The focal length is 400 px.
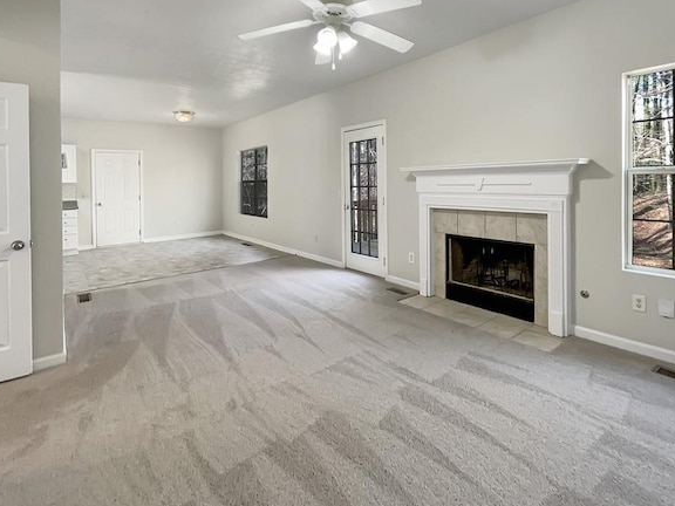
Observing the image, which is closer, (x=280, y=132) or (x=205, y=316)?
(x=205, y=316)

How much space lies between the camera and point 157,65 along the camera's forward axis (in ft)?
15.3

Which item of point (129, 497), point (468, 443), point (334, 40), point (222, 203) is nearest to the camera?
point (129, 497)

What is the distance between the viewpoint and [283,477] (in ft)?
5.78

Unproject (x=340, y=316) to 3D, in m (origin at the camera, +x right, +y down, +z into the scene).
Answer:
(0.03, 0.62, 3.89)

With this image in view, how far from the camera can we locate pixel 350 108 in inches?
219

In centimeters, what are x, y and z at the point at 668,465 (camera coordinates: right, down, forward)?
(150, 96, 181)

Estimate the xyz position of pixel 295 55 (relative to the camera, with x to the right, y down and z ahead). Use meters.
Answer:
(-0.45, -2.15, 4.38)

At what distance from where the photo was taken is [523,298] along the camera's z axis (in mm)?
3790

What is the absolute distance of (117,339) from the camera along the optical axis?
11.1ft

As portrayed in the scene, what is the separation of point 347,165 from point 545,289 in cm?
324

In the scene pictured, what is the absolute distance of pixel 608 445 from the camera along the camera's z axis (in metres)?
1.96

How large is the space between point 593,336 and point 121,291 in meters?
5.00

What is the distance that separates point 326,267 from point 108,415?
13.4ft

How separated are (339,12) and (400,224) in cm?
268

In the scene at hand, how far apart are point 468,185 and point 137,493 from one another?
3.53 m

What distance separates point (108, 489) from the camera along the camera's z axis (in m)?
1.70

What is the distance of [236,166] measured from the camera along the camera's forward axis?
9.19 meters

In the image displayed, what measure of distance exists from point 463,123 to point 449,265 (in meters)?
1.50

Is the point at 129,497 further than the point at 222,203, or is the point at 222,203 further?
the point at 222,203

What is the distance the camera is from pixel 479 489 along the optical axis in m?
1.68

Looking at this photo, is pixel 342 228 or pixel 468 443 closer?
pixel 468 443

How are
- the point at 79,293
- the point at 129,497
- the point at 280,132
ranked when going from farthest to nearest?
the point at 280,132 > the point at 79,293 > the point at 129,497
